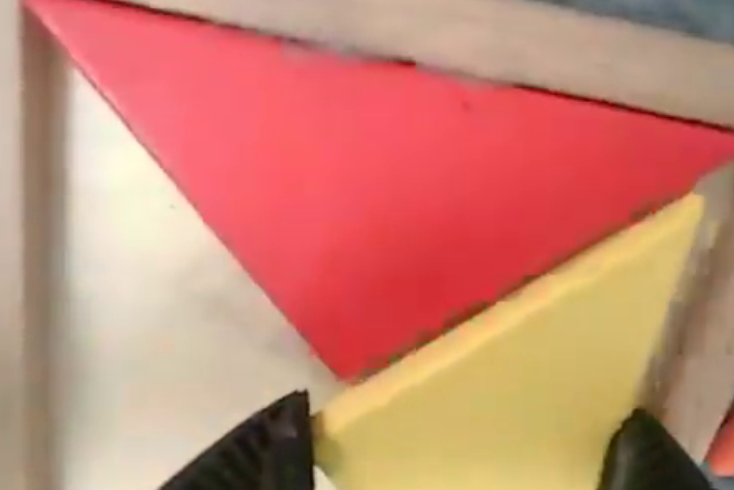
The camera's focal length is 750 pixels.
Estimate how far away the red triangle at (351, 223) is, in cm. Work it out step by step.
True size ≈ 4.4 cm
Endpoints: (324, 359), (385, 62)
Size in the image = √((385 - 324)² + (359 - 62)²) = 303 px
Distance = focal length × true size / size in the image = 750 × 4.4 / 303 = 10.9 cm
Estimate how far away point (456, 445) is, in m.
0.114
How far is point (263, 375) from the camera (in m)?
0.127
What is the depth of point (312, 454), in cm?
11.1
